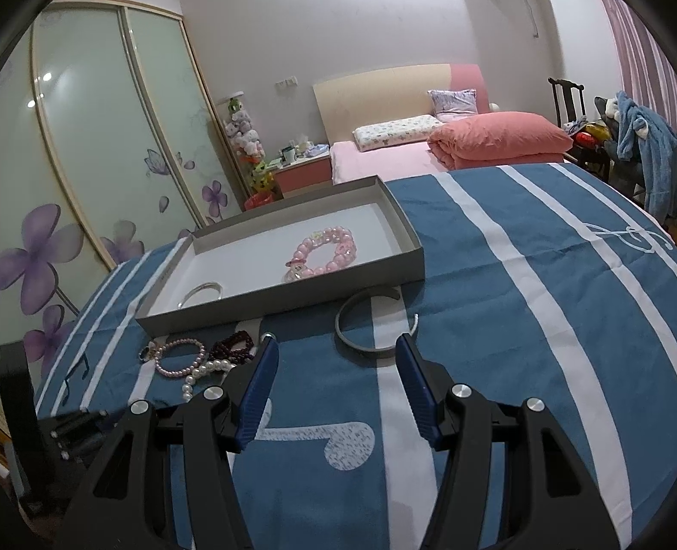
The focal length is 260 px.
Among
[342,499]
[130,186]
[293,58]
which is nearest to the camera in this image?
[342,499]

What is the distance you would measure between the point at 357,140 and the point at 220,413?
195.8 cm

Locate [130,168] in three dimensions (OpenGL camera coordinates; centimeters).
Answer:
(-107.9, 55.1, -96.8)

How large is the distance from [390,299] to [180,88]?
7.127ft

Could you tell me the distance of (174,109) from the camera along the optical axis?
129.3 cm

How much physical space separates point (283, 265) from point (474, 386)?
0.24m

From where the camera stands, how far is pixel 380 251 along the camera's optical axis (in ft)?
0.91

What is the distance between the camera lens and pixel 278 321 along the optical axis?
0.778 ft

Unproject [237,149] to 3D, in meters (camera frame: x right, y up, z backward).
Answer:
(-0.840, 1.037, -1.908)

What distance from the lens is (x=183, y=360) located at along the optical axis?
226 mm

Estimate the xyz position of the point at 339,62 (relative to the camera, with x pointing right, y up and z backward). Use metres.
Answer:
(0.007, 1.719, -1.634)

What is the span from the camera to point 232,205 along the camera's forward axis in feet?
6.69

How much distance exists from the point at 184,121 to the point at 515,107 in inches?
112.09

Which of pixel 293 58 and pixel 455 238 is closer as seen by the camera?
pixel 455 238

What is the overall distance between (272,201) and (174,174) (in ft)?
2.73

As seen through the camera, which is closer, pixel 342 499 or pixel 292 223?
pixel 342 499

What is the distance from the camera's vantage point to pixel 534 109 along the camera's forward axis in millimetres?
1669

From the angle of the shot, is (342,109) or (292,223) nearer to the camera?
(292,223)

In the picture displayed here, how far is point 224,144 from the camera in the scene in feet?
6.42

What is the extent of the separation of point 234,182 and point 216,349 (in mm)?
2230

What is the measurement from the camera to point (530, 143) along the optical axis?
858 mm

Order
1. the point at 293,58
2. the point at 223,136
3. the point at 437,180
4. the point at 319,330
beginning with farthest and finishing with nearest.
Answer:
the point at 223,136
the point at 293,58
the point at 437,180
the point at 319,330

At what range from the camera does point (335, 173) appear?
1533 millimetres
